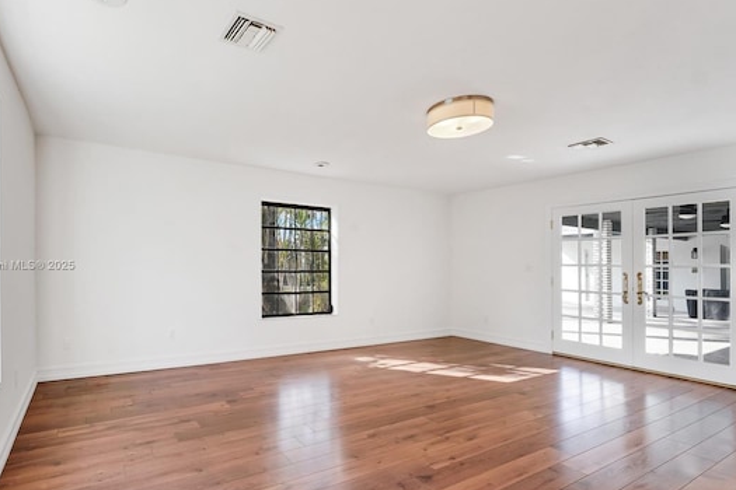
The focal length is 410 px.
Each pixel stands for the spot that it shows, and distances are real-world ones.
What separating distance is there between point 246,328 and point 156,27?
12.5 ft

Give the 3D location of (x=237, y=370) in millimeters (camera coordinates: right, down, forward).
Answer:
(-1551, 1492, 4688)

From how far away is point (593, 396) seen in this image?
4.05m

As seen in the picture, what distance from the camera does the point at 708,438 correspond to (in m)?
3.09

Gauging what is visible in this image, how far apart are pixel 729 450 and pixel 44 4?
5.00 m

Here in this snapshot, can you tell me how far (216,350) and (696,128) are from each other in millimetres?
5582

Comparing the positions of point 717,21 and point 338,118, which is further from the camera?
point 338,118

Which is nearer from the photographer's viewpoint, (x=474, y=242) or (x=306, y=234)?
(x=306, y=234)

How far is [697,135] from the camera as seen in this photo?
13.9 ft

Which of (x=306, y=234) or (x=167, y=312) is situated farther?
(x=306, y=234)

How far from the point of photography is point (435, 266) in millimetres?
7417

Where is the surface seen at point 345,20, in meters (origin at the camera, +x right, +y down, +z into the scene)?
(-0.13, -1.20, 2.26)

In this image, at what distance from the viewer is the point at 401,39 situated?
97.1 inches

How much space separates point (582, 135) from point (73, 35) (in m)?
4.23

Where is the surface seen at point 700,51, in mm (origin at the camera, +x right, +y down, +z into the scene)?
(1981, -1154, 2647)

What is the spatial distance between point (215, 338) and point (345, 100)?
3.39 m

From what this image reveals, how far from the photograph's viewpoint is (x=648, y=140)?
14.4 feet

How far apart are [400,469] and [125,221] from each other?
13.0 feet

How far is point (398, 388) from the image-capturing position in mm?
4169

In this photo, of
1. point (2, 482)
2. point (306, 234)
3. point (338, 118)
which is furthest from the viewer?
point (306, 234)

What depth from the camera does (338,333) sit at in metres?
6.15

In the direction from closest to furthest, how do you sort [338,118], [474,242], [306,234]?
1. [338,118]
2. [306,234]
3. [474,242]

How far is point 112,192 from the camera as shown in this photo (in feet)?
14.7
